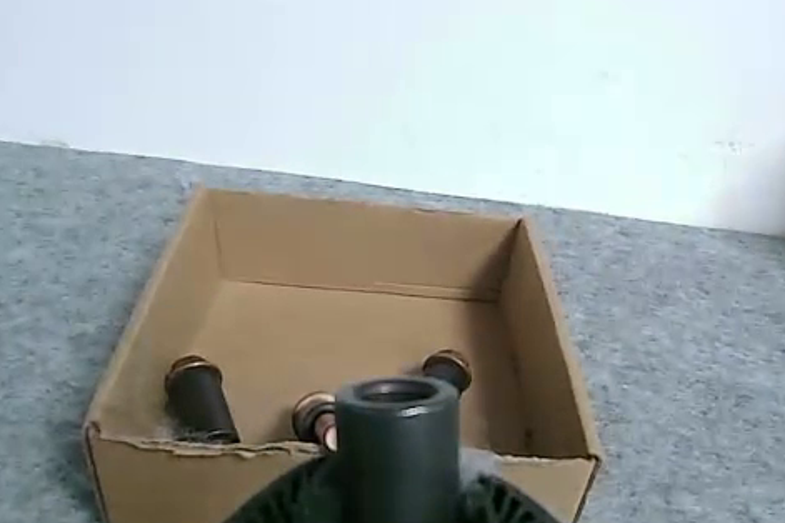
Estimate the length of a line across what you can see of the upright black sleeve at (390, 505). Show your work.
Actual size ~ 1.9 cm
Endpoints: (343, 506), (461, 504)
Size in the image = sqrt((461 - 343)**2 + (506 - 504)**2) = 118 px
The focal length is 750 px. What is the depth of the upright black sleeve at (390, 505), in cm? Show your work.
Depth = focal length * actual size / size in the image = 750 * 1.9 / 118 = 12.1 cm
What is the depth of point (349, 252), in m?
0.36
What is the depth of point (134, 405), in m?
0.25
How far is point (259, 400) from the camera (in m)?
0.30
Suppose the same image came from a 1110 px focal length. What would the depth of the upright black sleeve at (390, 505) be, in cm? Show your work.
Depth = focal length * actual size / size in the image = 1110 * 1.9 / 118 = 17.9 cm
